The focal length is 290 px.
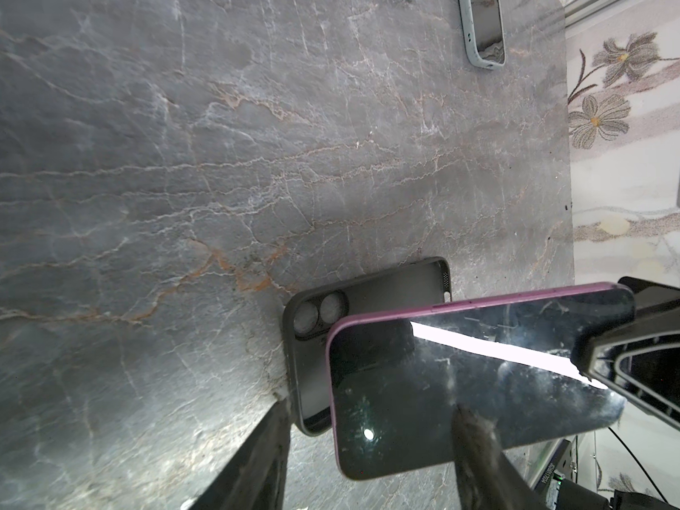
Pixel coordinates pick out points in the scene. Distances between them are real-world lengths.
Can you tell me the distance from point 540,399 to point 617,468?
736mm

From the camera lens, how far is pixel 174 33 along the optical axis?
12.8 cm

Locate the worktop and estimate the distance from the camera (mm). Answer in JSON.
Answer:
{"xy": [175, 177], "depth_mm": 129}

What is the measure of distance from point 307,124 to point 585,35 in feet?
2.41

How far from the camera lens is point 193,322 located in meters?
0.13

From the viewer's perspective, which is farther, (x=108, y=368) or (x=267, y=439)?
(x=108, y=368)

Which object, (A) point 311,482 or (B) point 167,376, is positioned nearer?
(B) point 167,376

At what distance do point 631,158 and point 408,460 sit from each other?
69.4 cm

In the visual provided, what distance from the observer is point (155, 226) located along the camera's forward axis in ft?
0.41

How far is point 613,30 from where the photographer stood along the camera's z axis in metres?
0.49

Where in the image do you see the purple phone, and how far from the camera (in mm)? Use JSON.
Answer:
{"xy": [462, 366], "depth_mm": 122}

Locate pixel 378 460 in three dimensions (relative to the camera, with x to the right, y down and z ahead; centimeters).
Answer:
(1.8, 8.5, 12.6)

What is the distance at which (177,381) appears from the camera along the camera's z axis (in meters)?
0.13

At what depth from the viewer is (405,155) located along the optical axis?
215mm

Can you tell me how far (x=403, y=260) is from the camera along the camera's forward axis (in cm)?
21.3

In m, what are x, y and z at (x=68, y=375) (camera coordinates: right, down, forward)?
(-0.093, 0.039, 0.110)

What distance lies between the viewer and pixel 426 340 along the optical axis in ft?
0.39

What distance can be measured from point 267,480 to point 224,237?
0.09 meters
